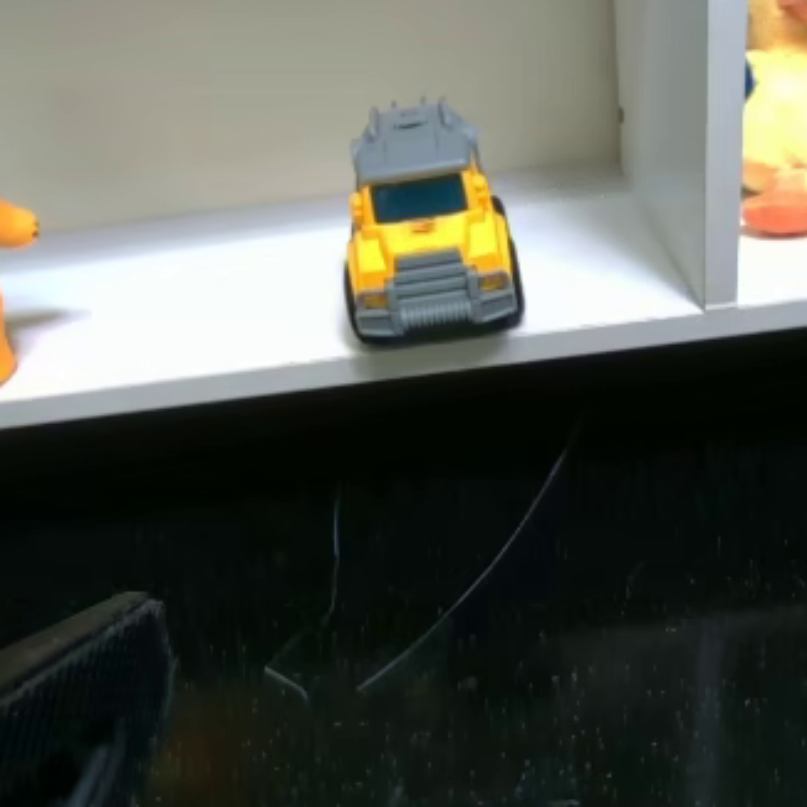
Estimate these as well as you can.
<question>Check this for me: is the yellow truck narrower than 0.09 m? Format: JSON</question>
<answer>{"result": true}</answer>
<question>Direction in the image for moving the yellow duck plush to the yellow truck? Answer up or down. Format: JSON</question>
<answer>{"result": "down"}</answer>
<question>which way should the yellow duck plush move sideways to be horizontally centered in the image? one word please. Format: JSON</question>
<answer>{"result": "left"}</answer>
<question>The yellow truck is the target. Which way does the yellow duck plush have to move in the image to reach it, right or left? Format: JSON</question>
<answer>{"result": "left"}</answer>
